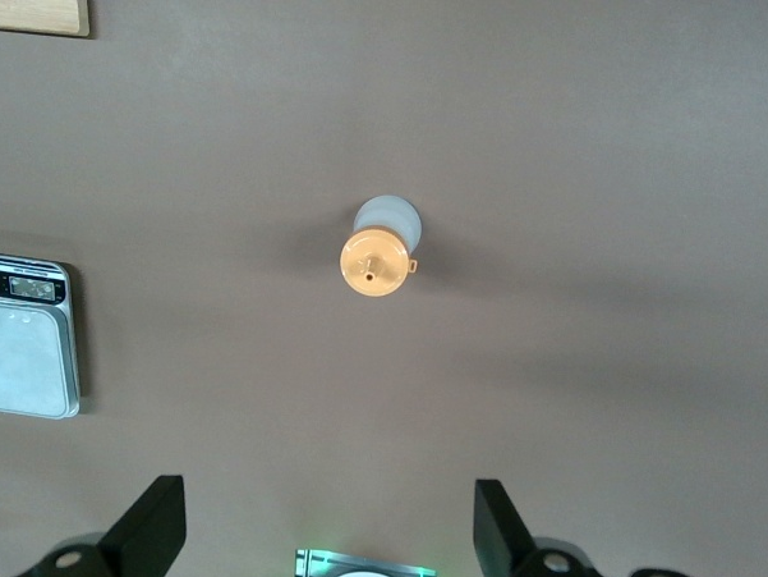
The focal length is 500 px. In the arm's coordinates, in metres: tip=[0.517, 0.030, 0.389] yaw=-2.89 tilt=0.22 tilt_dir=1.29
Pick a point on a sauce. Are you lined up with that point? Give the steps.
Sauce: pixel (380, 255)
Where the gripper would land: (383, 295)
Error right in the picture ≈ -0.002 m
Error up in the picture ≈ 0.033 m
Picture right, in the arm's axes = (cos(yaw), sin(yaw)) = (cos(-2.89), sin(-2.89)) = (-0.969, -0.249)
Picture up, in the arm's axes = (-sin(yaw), cos(yaw)) = (0.249, -0.969)
Move = error right × picture right + error up × picture up = -0.002 × (-0.969, -0.249) + 0.033 × (0.249, -0.969) = (0.010, -0.031) m
Target = tip + move = (0.517, 0.030) + (0.010, -0.031) = (0.527, -0.001) m
Length of the move = √(0.010² + (-0.031)²) = 0.033 m
Lined up (within 0.02 m)? 0.033 ≥ 0.02, so no
